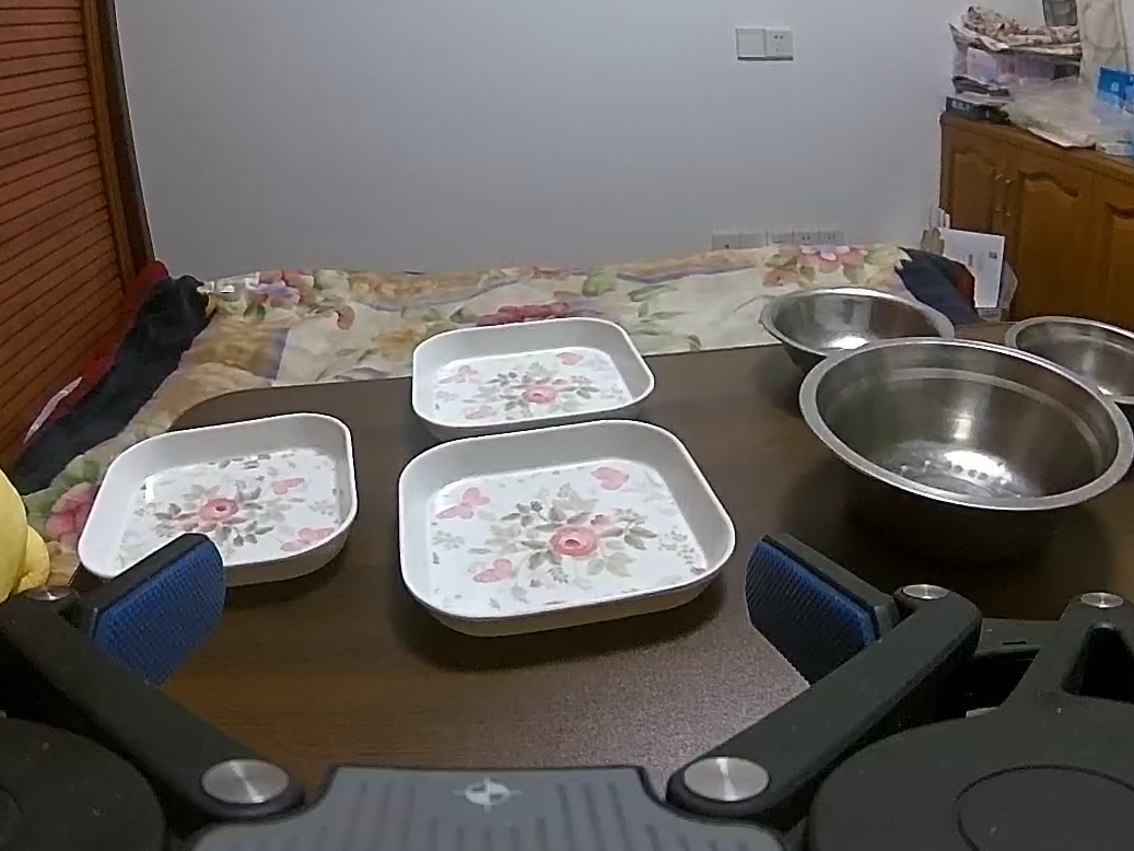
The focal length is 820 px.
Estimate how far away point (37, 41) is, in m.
1.03
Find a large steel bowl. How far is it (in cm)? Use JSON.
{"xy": [966, 446], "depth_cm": 38.9}
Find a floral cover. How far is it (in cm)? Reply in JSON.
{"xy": [285, 328], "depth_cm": 135.4}
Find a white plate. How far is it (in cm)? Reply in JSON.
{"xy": [267, 491], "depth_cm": 42.5}
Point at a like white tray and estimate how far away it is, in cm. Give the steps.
Position in the image: (528, 372)
Opposite edges: (413, 389), (643, 359)
Apparent size = sqrt((643 - 413)^2 + (389 - 359)^2) = 232 px
True size: about 15.0 cm
Depth = focal length * true size / apparent size = 820 * 15.0 / 232 = 53.0 cm
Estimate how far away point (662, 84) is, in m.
2.12
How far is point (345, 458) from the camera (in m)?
0.44
